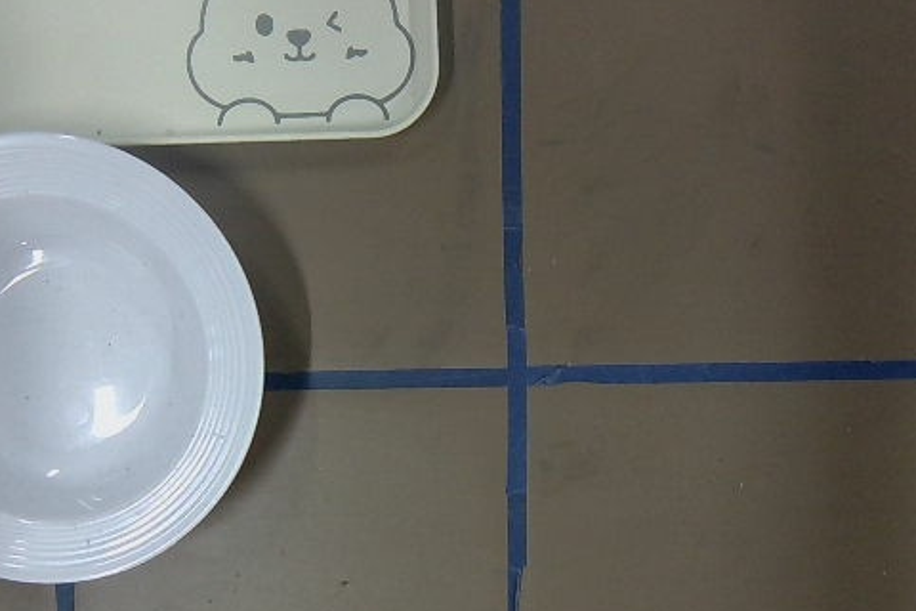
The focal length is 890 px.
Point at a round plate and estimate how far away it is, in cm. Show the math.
Pixel: (62, 344)
Edge pixels: (62, 136), (62, 581)
Apparent span = 581 - 136 = 445 px
Real span ≈ 22.1 cm
Distance from the camera = focal length × real span / apparent span = 890 × 22.1 / 445 = 44.2 cm
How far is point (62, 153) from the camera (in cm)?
42.9
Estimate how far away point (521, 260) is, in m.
0.463
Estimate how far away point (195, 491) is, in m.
0.448
